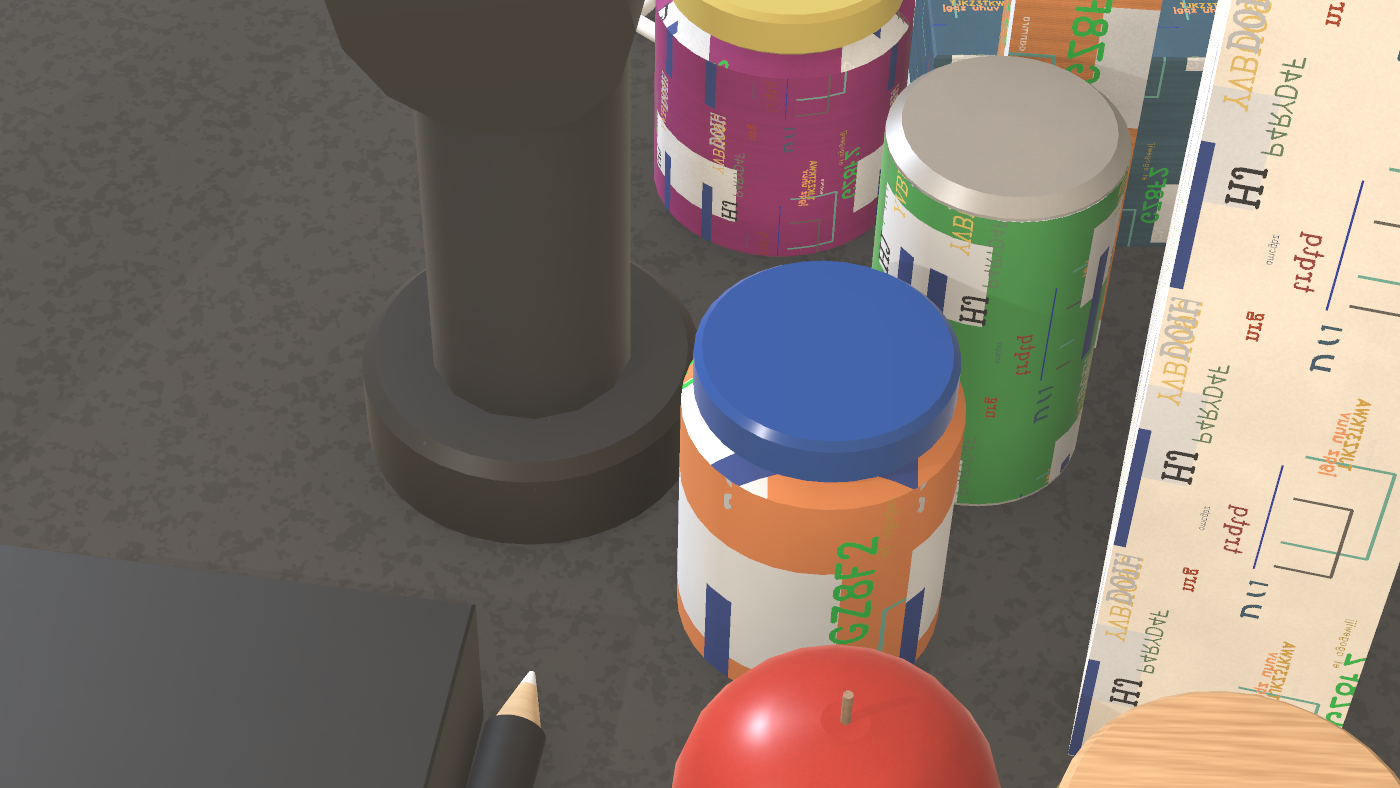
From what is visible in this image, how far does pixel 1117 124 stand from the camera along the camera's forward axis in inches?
26.58

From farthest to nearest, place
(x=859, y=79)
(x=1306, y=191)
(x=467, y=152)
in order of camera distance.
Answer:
(x=859, y=79) → (x=467, y=152) → (x=1306, y=191)

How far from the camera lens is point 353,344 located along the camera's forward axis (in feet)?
2.570

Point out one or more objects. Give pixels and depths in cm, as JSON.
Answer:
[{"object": "can", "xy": [1007, 249], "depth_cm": 66.2}]

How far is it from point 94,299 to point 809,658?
11.71 inches

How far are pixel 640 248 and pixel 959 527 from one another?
15.1 cm

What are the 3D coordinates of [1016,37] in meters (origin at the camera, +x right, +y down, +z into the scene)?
(0.088, -0.099, 0.702)

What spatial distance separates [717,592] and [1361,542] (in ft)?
0.556

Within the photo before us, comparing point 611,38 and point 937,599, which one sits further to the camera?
point 937,599

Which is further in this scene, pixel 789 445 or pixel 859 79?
pixel 859 79

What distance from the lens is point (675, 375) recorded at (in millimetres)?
728

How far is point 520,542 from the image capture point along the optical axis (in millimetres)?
724

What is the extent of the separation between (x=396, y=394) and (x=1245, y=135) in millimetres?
289

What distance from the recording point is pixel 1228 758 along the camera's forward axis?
1.811 feet

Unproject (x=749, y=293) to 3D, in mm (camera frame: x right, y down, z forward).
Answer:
(13, -26, 651)

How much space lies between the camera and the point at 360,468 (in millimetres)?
748

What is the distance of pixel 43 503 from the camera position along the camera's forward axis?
0.736 meters

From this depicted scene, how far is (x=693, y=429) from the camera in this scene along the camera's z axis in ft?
2.110
